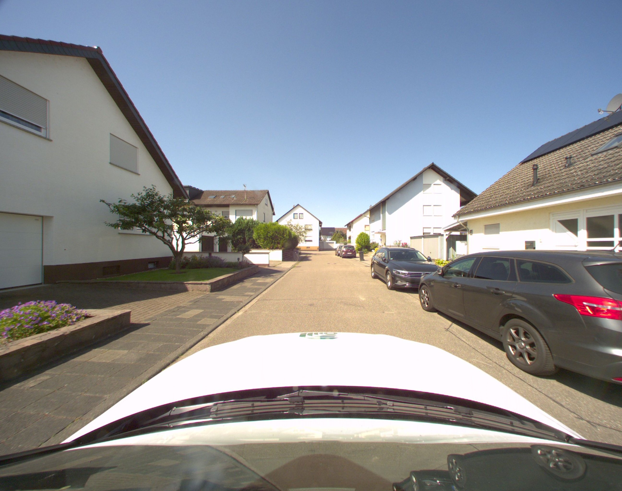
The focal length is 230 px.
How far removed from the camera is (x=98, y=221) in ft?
29.3

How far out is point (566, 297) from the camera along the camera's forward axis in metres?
2.46

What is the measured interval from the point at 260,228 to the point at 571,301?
2167cm

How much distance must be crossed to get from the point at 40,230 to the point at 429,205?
3233 centimetres

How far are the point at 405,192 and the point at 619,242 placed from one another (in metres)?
23.2

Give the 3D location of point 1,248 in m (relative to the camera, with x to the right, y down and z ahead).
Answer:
(-8.76, 0.12, 6.50)

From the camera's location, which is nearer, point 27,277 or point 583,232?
point 27,277

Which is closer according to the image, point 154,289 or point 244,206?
point 154,289

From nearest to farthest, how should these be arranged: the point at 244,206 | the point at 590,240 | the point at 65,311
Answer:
the point at 65,311
the point at 590,240
the point at 244,206

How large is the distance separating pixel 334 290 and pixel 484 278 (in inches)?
185

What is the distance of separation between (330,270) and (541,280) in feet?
36.8

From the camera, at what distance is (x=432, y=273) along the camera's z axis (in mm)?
5331

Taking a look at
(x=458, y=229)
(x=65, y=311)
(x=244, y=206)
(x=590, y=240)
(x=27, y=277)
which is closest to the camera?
(x=65, y=311)

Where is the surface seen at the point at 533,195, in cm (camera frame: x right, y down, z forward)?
(859, -190, 916)

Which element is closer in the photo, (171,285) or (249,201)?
(171,285)

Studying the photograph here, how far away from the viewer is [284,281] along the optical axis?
404 inches

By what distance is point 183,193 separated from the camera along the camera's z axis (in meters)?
13.7

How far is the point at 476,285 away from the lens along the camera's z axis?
3.75 metres

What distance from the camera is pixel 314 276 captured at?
11354mm

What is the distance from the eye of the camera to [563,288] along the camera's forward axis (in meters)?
2.53

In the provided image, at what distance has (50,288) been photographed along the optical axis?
275 inches

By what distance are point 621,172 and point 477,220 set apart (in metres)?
6.74

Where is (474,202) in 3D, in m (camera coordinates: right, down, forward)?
(9.38, -2.44, 13.74)
